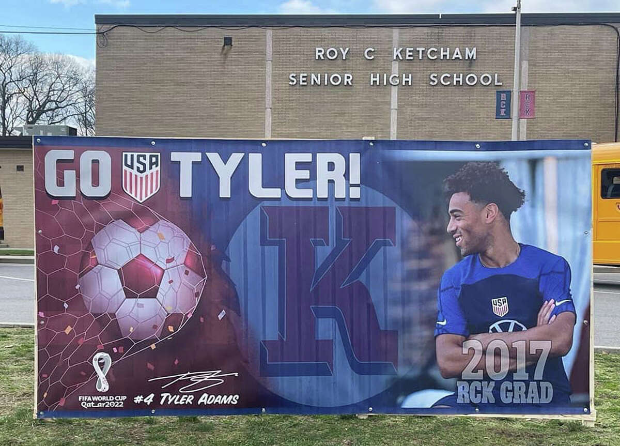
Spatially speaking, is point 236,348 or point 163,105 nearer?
point 236,348

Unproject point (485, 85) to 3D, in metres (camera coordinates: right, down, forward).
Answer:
(7.46, -5.84, 23.89)

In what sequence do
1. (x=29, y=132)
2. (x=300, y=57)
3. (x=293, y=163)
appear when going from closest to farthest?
1. (x=293, y=163)
2. (x=300, y=57)
3. (x=29, y=132)

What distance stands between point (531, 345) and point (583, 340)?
0.35 m

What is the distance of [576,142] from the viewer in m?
3.64

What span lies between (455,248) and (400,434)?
1.39 meters

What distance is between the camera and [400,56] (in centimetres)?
2412

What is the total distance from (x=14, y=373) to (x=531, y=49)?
2403 cm

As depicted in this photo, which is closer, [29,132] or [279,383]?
[279,383]

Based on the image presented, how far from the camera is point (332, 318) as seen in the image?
12.0ft

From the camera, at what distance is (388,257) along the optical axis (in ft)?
12.0

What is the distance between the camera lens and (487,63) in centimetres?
2381

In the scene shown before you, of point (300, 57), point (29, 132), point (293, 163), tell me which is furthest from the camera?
point (29, 132)

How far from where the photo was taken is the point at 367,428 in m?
4.02

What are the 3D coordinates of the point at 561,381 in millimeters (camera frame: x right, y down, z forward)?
(1636, 1032, 3658)

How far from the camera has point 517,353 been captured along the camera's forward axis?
361cm

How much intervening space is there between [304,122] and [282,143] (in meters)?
21.7

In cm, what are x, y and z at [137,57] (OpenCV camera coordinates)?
(-774, -740, 2516)

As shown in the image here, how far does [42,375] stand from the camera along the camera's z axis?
354 centimetres

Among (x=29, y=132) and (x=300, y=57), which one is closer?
(x=300, y=57)

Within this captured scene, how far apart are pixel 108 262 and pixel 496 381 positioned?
8.50 feet

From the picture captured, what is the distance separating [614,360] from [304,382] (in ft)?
12.7

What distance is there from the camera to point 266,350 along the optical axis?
3.62 metres
